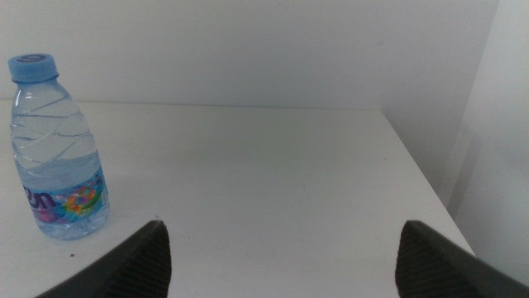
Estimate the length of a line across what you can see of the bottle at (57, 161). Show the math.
True size ≈ 16.5 cm
Edges: (24, 55), (81, 237)
Size in pixels = √((81 - 24)² + (237 - 55)²) = 191 px
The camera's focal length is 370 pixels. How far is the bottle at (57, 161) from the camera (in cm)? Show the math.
Depth = focal length × true size / size in pixels = 370 × 16.5 / 191 = 32.0 cm
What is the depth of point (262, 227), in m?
0.375
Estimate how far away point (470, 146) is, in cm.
63.9
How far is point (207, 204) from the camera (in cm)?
40.4
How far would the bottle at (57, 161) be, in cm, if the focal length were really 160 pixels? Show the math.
Depth = focal length × true size / size in pixels = 160 × 16.5 / 191 = 13.8 cm
